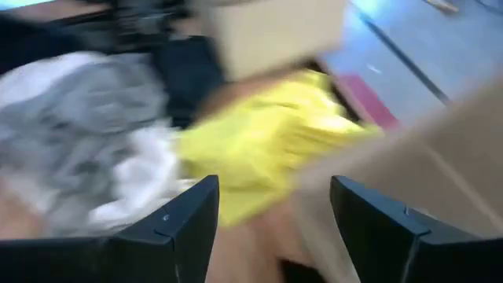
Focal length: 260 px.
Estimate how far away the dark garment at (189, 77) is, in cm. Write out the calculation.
Actual size: about 14.1 cm
Opposite edges: (178, 40), (198, 107)
Size in the image = sqrt((198 - 178)^2 + (107 - 40)^2) = 70 px
Distance from the camera = focal length * actual size / size in the image = 260 * 14.1 / 70 = 52.4 cm
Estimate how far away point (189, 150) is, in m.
0.43
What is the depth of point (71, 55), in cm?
49.2
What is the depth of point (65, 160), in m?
0.39
